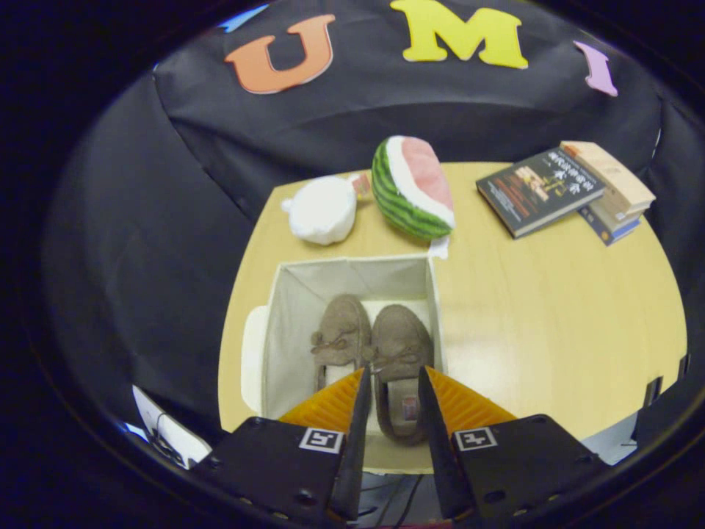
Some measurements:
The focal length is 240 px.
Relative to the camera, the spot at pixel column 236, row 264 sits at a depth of 93.9 cm.
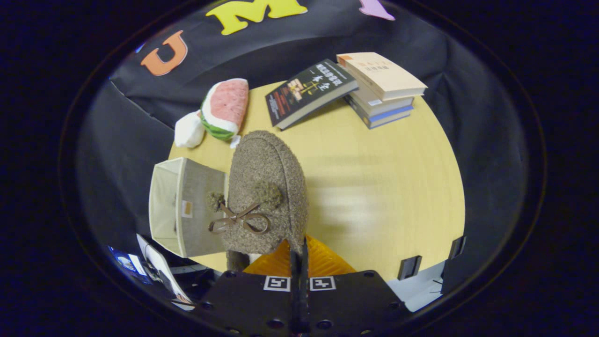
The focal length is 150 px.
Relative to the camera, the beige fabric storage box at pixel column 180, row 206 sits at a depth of 22.9 cm.
